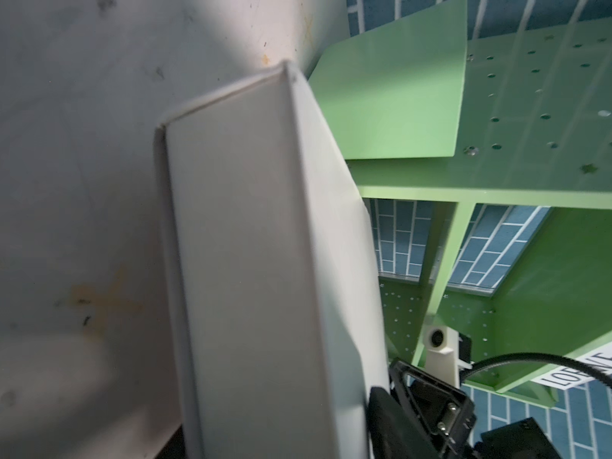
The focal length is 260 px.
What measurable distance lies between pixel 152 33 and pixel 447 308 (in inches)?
27.21

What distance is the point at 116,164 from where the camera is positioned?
81 millimetres

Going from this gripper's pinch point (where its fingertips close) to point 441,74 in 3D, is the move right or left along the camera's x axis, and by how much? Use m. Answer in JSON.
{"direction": "right", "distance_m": 0.077}

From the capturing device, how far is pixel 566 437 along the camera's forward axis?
25.05 inches

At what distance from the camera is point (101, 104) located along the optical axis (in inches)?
3.04

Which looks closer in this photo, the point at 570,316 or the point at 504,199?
the point at 504,199

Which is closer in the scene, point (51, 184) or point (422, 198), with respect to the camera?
point (51, 184)

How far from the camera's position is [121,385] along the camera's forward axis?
8.2 centimetres

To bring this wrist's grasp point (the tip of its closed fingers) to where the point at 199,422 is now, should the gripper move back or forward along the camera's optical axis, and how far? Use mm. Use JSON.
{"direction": "back", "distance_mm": 36}

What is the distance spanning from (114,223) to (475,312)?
0.71 metres

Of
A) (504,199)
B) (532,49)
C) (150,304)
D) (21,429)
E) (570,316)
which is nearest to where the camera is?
(21,429)

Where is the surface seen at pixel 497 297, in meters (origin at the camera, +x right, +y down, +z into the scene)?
(0.420, 0.141, 0.577)

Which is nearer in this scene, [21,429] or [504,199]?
[21,429]

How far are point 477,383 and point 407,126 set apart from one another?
0.56 m

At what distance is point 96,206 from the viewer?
7.6cm

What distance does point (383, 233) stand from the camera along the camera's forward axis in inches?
27.89

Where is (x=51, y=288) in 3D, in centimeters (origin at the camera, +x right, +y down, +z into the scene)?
(-7.0, 1.5, 6.6)

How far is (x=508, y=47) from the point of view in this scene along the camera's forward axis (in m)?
0.27

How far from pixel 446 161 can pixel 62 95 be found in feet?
0.70

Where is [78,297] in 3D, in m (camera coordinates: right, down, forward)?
(-0.067, 0.019, 0.071)

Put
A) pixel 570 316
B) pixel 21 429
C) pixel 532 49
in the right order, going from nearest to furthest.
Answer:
pixel 21 429 → pixel 532 49 → pixel 570 316

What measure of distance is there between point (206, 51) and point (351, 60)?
0.368 ft

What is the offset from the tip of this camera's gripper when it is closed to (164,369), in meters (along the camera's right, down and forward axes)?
(-0.052, -0.006, 0.008)

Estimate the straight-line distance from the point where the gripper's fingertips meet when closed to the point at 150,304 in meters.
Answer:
0.06

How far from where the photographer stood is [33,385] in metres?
0.06

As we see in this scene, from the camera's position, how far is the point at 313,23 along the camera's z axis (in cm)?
21.8

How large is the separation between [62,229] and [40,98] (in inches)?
1.22
